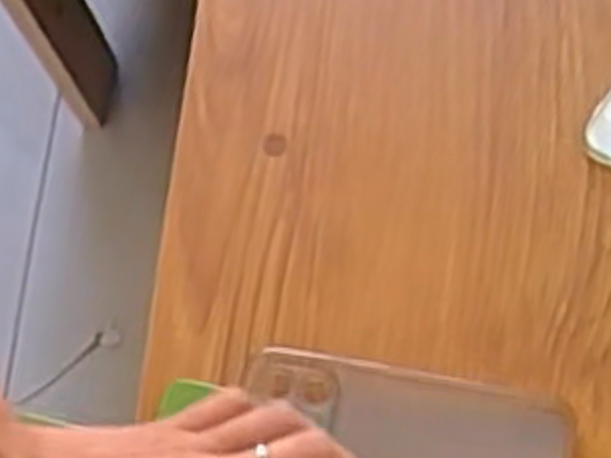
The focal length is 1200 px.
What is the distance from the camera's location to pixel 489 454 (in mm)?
550

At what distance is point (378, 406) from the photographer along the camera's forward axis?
0.573 m

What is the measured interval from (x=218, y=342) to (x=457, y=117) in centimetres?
17.2

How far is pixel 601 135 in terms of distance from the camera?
23.87 inches

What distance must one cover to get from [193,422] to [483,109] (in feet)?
0.800

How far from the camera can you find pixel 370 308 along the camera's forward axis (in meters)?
0.600

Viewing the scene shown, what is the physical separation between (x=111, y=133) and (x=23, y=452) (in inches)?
38.79

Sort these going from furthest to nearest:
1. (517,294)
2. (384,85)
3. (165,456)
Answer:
(384,85) > (517,294) > (165,456)

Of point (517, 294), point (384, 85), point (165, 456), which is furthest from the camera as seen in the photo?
point (384, 85)

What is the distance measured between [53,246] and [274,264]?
0.782 meters

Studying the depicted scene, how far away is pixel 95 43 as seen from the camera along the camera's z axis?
132.9cm

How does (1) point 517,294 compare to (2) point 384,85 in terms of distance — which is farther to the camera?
(2) point 384,85

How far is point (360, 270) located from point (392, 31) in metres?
0.147

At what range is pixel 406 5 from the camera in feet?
2.227

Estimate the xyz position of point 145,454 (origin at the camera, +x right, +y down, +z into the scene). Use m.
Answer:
(-0.061, 0.087, 0.471)

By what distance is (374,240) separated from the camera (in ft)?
2.022

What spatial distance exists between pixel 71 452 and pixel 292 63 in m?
0.278

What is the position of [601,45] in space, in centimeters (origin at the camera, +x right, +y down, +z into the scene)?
(16.1, -10.0, 63.7)

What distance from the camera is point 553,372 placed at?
0.567 metres

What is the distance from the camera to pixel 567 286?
1.940ft

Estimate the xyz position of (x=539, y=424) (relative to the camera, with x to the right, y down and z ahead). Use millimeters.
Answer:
(109, 92, 552)
